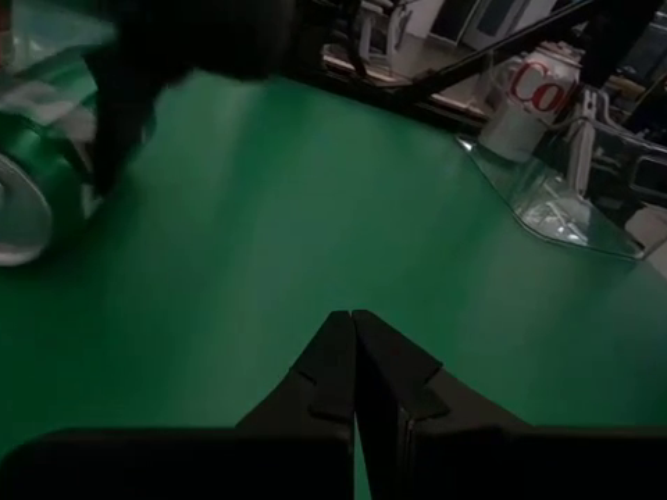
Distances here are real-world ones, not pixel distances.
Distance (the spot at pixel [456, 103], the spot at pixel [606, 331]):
369 mm.
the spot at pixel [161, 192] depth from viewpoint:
271 mm.
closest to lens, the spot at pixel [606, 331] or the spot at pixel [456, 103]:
The spot at pixel [606, 331].
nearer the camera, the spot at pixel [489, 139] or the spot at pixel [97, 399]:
The spot at pixel [97, 399].
